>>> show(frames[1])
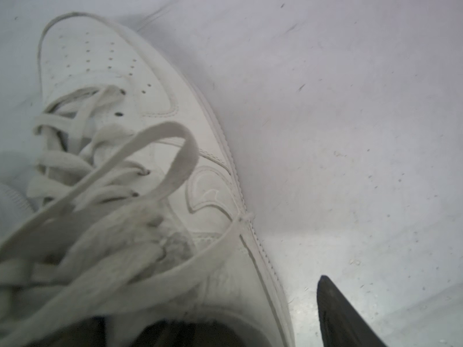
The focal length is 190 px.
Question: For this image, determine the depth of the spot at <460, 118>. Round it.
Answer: 14 cm

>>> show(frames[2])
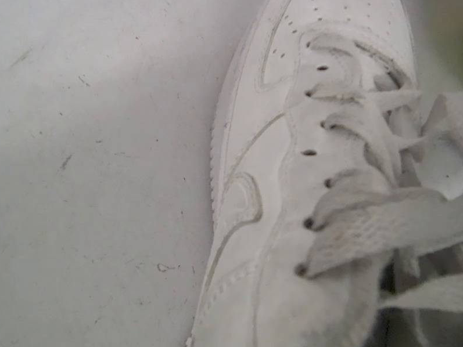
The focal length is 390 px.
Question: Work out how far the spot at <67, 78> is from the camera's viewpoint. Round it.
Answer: 17 cm

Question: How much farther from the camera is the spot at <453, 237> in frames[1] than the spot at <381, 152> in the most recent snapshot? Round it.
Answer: 3 cm

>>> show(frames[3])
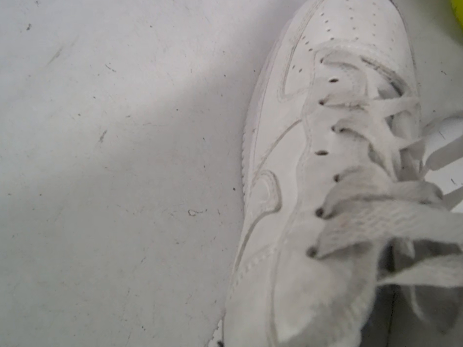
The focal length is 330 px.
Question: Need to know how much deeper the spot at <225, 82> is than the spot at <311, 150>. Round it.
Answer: 9 cm

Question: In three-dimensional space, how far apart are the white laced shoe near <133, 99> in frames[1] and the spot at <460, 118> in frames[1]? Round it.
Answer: 24 cm

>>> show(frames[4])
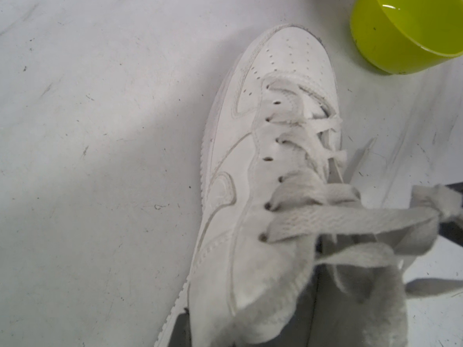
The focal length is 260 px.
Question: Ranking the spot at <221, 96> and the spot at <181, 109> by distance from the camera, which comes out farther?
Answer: The spot at <181, 109>

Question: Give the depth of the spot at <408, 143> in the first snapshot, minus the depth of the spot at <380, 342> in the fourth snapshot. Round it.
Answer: 6 cm

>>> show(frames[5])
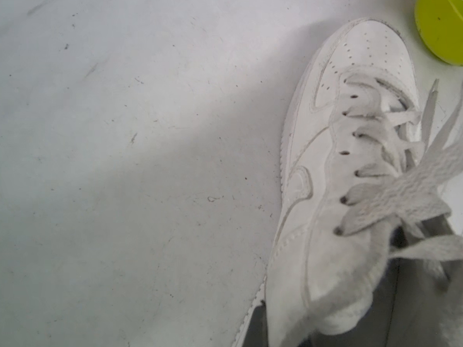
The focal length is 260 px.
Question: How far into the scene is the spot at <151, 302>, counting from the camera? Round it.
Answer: 15 cm

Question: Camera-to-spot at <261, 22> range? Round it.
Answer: 21 cm

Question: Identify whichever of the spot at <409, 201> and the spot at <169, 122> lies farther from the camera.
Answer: The spot at <169, 122>

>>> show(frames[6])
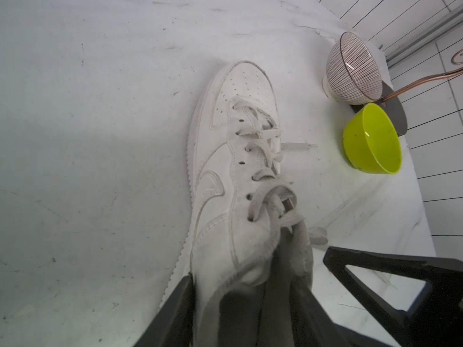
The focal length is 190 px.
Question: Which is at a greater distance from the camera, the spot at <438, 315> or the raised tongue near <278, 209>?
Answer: The spot at <438, 315>

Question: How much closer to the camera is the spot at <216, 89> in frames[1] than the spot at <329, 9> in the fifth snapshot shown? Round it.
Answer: 6 cm

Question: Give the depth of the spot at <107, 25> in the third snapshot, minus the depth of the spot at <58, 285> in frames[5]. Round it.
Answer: 4 cm

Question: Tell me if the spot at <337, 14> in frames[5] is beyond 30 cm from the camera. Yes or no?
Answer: No

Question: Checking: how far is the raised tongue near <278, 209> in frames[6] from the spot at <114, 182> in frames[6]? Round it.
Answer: 13 cm

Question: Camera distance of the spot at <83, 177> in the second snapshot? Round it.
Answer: 17 cm

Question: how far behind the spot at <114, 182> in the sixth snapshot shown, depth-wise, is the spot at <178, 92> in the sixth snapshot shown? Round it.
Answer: 4 cm

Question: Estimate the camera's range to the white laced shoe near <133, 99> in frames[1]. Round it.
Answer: 11 cm

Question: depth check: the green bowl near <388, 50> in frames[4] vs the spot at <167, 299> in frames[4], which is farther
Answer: The green bowl near <388, 50> in frames[4]

